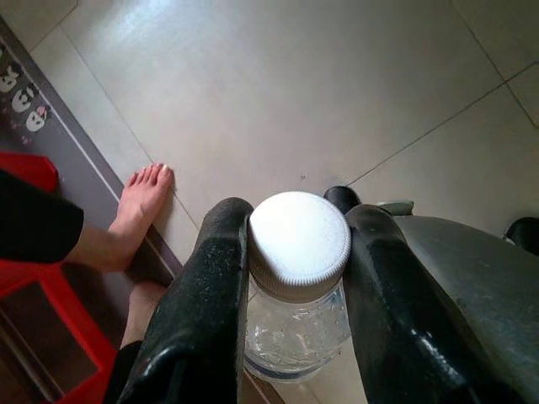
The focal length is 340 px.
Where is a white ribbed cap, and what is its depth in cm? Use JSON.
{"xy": [298, 231], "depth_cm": 8.6}
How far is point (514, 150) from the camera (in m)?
0.573
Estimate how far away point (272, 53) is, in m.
0.616
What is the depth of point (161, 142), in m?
0.680
